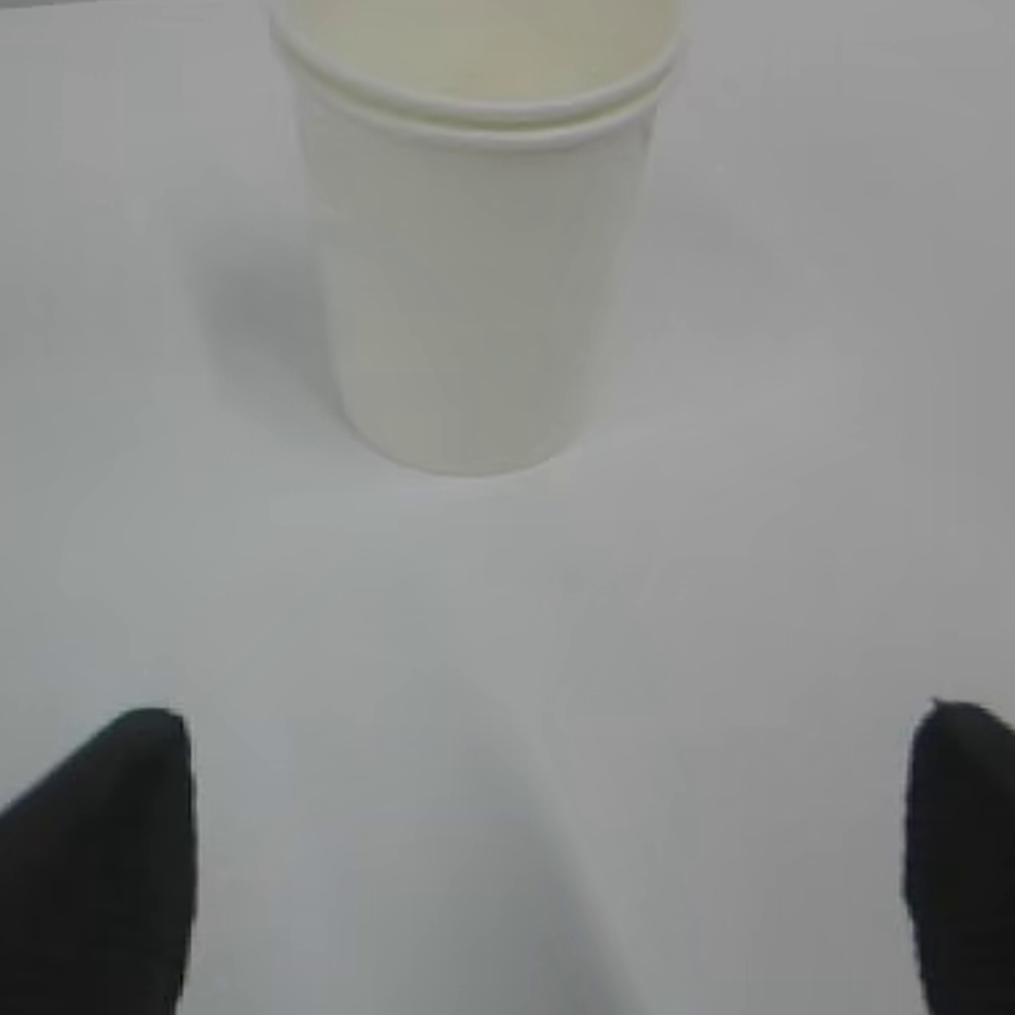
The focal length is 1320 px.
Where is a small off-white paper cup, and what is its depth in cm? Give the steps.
Position in the image: (475, 176)
Edges: (310, 189), (636, 189)
Size in the image = 636 - 310 = 326 px
Actual size: about 5.4 cm
Distance = focal length * actual size / size in the image = 1320 * 5.4 / 326 = 21.9 cm
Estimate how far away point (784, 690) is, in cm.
22.4
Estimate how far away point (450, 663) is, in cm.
22.4
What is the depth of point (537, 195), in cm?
20.8
